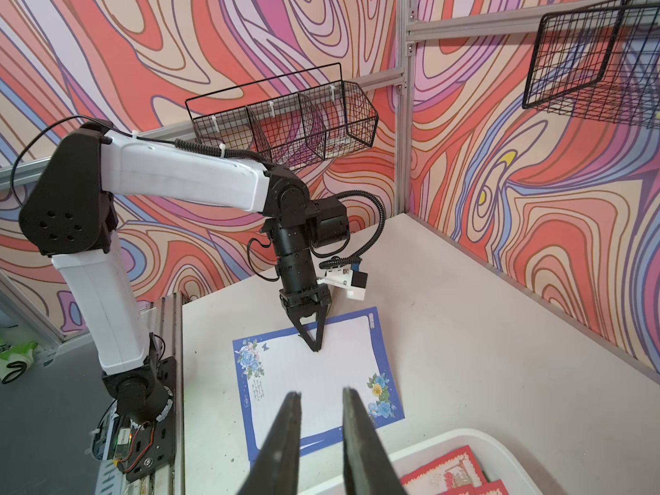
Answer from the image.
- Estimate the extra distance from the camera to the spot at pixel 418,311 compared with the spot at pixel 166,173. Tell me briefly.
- Close to 0.292 m.
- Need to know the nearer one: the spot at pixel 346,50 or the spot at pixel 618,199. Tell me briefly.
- The spot at pixel 618,199.
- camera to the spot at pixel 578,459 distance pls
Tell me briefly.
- 0.384 m from the camera.
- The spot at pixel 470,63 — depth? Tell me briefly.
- That's 0.593 m.
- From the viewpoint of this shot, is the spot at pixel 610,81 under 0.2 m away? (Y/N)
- N
